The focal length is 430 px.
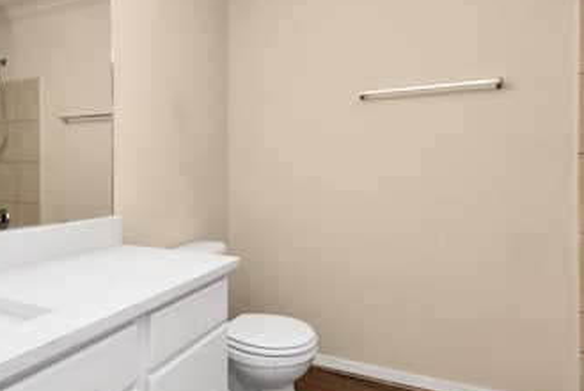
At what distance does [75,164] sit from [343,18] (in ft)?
5.06

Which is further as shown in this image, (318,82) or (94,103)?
(318,82)

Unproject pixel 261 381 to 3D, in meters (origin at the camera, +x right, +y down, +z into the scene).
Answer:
(-0.14, 0.72, 1.73)

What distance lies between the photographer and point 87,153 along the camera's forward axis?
153 cm

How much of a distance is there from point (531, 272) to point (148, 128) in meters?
1.80

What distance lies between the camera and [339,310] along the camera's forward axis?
93.9 inches

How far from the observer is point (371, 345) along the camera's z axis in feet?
7.66

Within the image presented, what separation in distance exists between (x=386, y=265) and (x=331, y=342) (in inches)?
20.4

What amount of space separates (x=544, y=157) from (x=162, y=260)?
168cm

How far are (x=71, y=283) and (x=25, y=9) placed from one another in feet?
2.98

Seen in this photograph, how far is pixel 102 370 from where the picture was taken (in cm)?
87

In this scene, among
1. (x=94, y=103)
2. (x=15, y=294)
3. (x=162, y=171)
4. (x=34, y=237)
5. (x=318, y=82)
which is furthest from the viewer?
(x=318, y=82)

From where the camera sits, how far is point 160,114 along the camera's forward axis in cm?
190

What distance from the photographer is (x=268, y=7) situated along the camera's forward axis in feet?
7.88

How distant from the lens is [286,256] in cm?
246

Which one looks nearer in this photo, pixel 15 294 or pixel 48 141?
pixel 15 294

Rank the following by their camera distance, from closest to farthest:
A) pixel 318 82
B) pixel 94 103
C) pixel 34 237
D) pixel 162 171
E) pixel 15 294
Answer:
pixel 15 294 < pixel 34 237 < pixel 94 103 < pixel 162 171 < pixel 318 82

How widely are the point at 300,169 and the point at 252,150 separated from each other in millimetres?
314

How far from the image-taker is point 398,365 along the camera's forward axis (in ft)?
7.54

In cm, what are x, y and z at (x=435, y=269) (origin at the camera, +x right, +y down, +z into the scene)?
(66, 34, 221)

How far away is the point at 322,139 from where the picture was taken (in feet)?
7.71

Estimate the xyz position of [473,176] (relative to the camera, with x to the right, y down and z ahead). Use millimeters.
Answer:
(808, -96, 2126)

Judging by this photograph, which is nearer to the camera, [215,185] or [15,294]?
[15,294]
